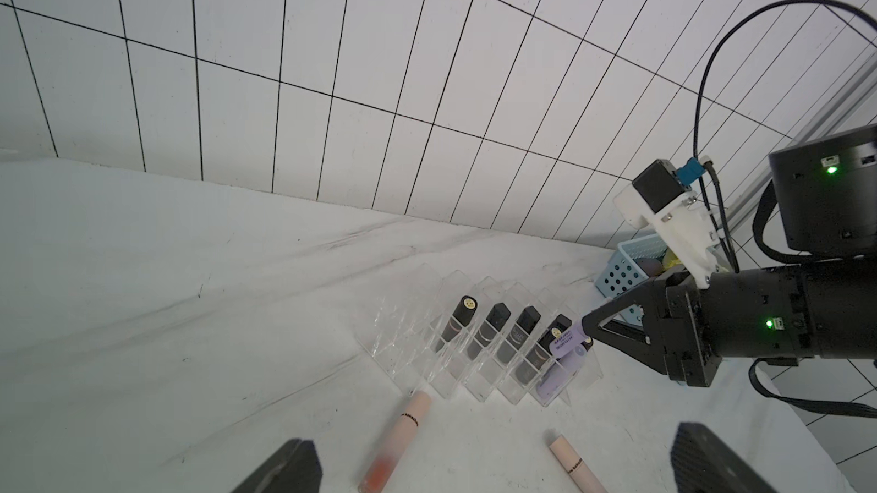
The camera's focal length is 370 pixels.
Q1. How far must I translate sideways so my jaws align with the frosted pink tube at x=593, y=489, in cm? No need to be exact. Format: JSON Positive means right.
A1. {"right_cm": 12}

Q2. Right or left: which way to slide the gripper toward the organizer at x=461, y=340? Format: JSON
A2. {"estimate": "left"}

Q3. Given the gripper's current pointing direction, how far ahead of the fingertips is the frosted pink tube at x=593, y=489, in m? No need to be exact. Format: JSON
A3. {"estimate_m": 0.16}

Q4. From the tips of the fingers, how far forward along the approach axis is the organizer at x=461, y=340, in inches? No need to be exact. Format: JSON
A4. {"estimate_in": 10}

